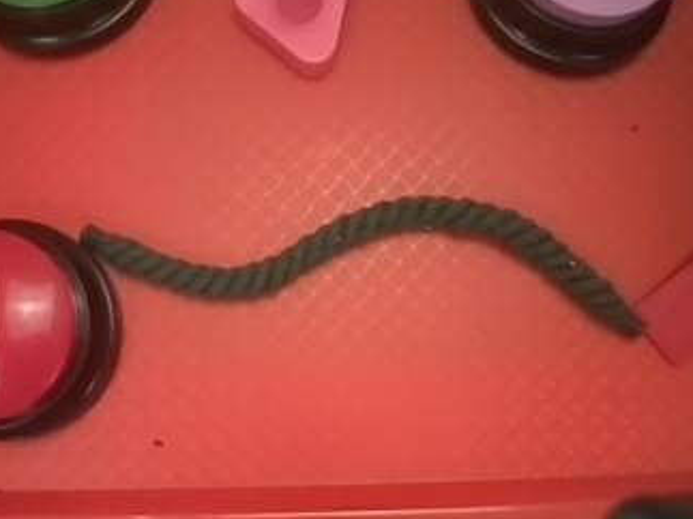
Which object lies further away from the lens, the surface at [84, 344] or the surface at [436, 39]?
surface at [436, 39]

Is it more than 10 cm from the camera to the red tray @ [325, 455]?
yes

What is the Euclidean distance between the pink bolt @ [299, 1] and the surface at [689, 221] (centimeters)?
18.6

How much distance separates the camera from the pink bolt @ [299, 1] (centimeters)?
28.5

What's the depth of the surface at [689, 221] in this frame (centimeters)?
30.7

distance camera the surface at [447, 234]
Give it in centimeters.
30.0

